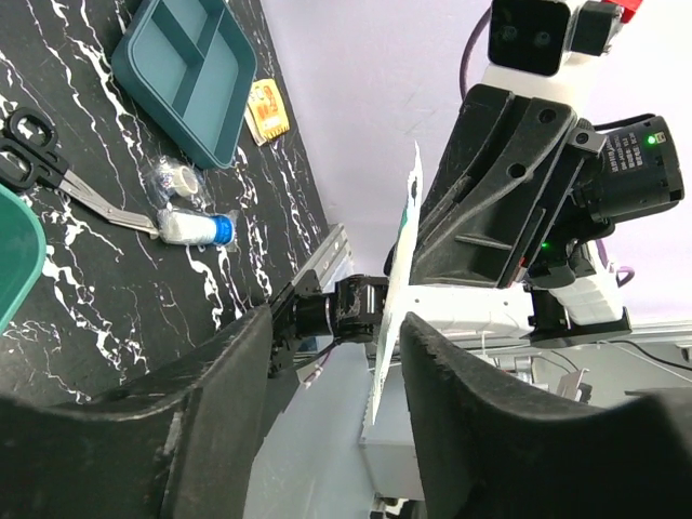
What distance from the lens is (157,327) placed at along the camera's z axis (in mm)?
383

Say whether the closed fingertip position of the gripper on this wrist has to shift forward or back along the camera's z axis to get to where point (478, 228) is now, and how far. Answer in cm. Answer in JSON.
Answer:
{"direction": "forward", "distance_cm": 6.6}

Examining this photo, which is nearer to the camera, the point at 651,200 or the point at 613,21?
the point at 613,21

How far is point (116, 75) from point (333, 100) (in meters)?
0.444

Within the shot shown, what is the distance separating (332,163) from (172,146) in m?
0.412

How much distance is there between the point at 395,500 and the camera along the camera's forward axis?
2.848ft

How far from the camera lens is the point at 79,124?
337mm

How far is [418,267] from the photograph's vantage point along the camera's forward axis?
18.2 centimetres

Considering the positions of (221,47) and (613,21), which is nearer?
(613,21)

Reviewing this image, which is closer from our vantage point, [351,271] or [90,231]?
[90,231]

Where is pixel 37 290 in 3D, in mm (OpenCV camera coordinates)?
(-207, 19, 288)

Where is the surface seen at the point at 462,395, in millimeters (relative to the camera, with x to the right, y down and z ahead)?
(22, 24, 75)

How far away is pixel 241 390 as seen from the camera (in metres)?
0.104

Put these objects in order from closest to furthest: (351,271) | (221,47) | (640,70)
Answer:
(221,47) < (640,70) < (351,271)

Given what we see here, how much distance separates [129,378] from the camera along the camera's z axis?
348mm

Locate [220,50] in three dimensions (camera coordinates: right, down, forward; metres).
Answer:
(-0.152, -0.272, 0.539)

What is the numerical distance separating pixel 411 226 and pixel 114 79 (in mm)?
353

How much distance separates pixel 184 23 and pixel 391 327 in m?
0.481

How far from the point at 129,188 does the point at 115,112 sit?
0.067 meters

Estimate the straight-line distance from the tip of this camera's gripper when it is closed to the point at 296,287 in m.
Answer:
0.494

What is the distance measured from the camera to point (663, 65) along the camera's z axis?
598mm

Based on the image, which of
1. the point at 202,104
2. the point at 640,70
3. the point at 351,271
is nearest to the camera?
the point at 202,104

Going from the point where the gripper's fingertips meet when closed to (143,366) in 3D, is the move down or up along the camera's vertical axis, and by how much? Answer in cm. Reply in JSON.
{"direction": "down", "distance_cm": 7.0}

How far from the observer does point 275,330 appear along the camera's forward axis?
0.559m

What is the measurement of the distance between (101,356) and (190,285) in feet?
0.400

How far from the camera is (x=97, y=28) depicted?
367 millimetres

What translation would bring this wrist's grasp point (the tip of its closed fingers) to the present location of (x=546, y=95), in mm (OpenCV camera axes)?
(115, -110, 79)
